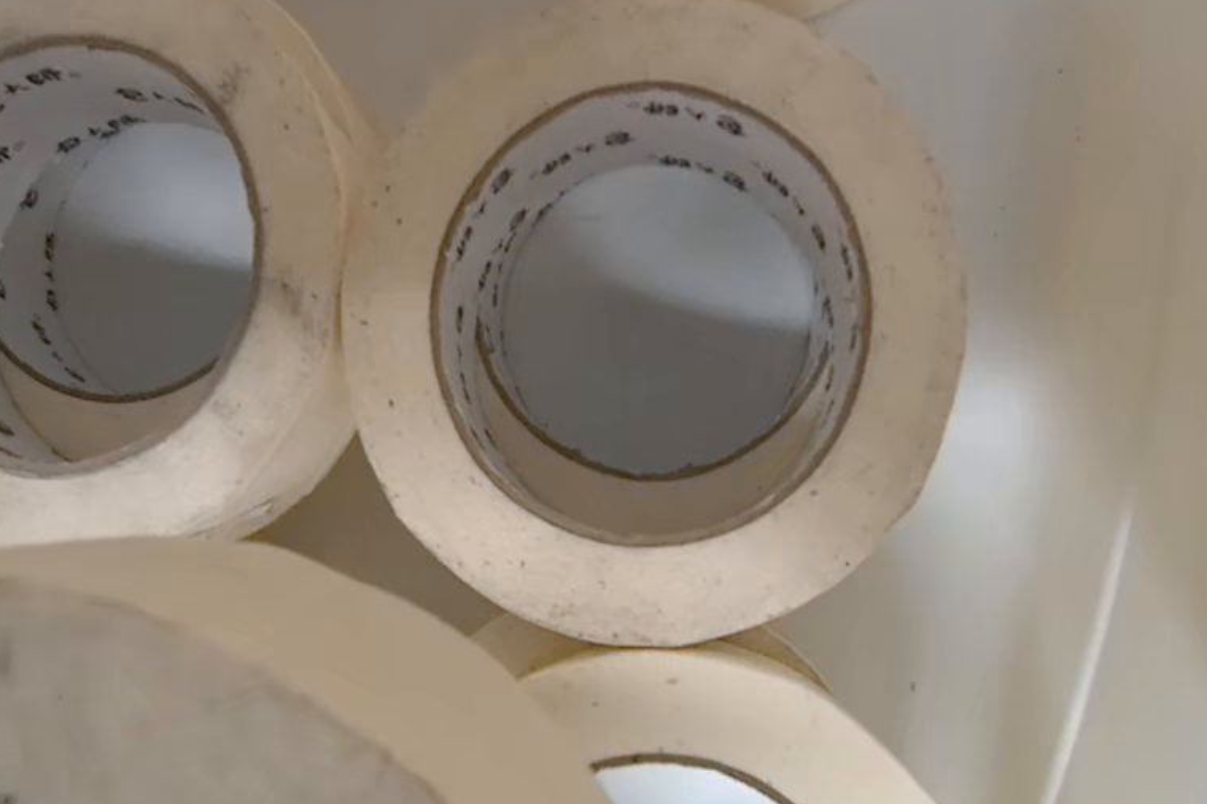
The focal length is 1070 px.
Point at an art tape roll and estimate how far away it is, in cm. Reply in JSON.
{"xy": [692, 81], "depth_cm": 20.1}
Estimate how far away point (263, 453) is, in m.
0.208
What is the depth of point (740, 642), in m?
0.219
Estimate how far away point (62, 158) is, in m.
0.255
